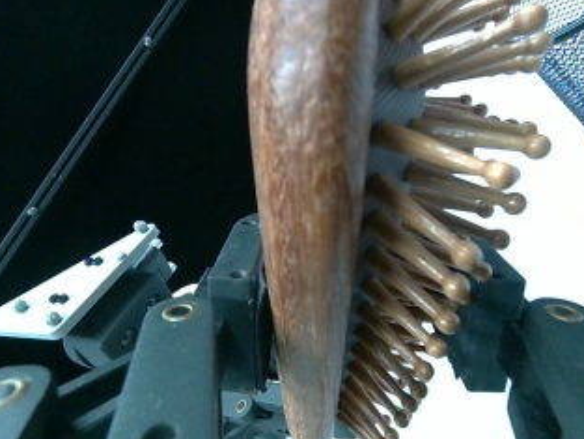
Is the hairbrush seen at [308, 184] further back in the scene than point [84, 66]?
No
